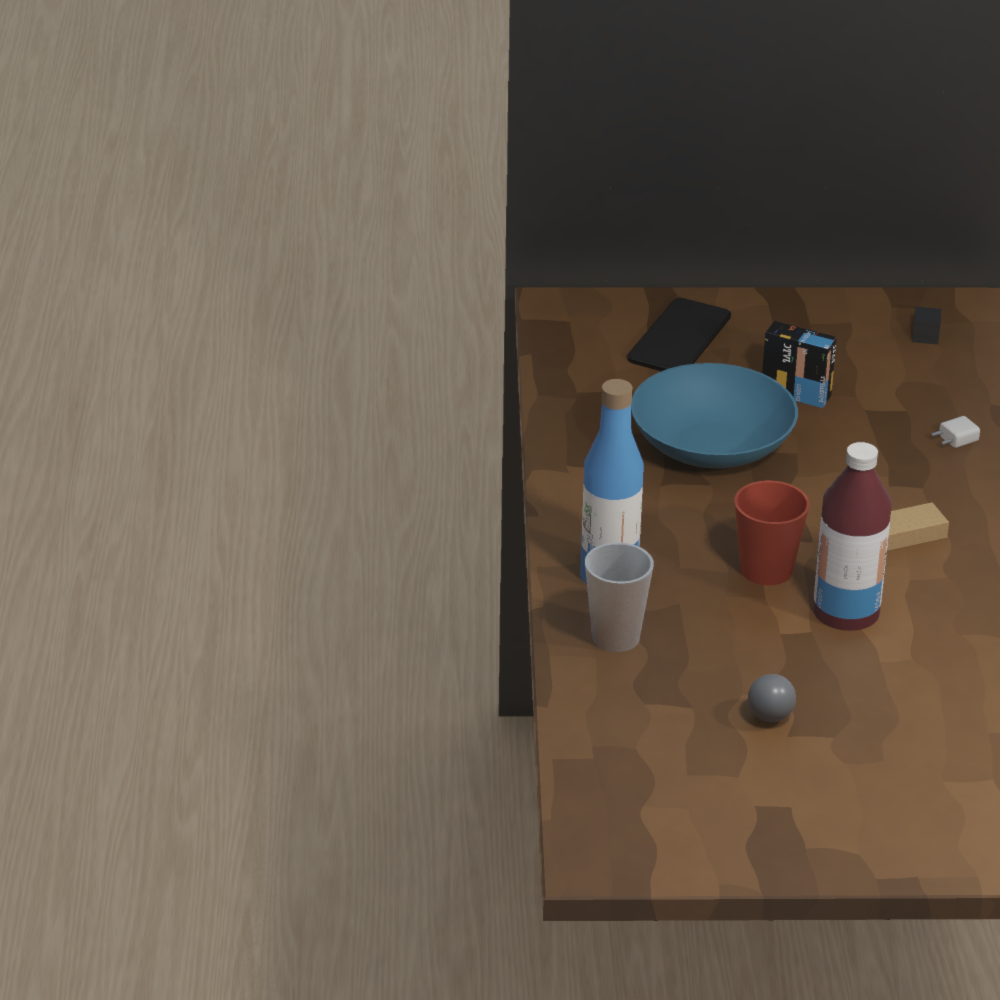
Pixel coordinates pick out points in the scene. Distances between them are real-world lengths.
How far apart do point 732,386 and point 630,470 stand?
38.2 centimetres

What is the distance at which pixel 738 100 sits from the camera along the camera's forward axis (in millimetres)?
3438

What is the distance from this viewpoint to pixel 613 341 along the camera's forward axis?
3414 millimetres

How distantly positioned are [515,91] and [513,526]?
626 mm

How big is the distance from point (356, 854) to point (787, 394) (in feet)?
2.98

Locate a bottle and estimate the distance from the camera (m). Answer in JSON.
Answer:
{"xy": [853, 544], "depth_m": 2.908}

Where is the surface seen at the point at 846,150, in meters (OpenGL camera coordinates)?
(0.411, 0.415, -3.480)

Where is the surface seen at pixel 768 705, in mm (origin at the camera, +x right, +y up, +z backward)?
(258, -198, -2820)

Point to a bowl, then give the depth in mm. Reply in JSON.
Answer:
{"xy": [714, 414], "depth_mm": 3280}

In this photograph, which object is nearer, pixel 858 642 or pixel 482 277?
pixel 858 642

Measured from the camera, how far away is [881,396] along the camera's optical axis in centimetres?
332.6

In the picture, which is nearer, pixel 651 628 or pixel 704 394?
pixel 651 628

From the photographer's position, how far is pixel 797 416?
3.20 m

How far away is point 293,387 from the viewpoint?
15.187 feet

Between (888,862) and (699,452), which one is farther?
(699,452)

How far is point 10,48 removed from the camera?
18.315 feet

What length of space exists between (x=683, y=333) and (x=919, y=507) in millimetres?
432

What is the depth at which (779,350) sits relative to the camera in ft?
10.79

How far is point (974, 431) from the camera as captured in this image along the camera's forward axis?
3.24m
